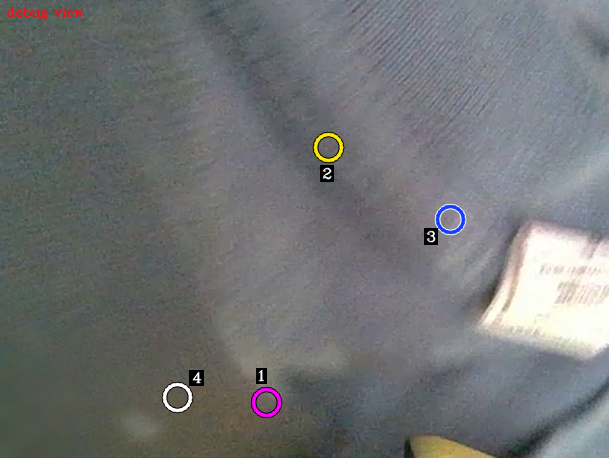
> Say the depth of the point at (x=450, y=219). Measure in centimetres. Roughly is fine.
11 cm.
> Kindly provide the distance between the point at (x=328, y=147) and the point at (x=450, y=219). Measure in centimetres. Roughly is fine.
3 cm.
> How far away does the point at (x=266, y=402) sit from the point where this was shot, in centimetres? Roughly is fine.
10 cm.
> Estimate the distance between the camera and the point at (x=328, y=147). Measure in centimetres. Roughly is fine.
10 cm.
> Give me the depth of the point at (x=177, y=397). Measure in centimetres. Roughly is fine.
9 cm.
